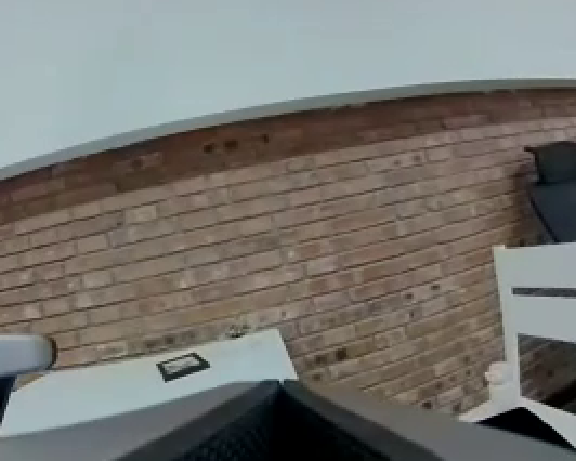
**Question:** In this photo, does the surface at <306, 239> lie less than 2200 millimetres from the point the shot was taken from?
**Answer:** yes

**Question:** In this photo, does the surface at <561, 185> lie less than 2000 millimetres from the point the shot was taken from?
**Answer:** yes

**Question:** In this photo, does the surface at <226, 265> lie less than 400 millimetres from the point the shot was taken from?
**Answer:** no

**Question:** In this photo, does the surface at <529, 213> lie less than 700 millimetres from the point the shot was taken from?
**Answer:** no

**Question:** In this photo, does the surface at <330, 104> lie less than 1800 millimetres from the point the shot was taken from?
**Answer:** yes

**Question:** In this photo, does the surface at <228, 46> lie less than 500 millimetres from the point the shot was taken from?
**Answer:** no

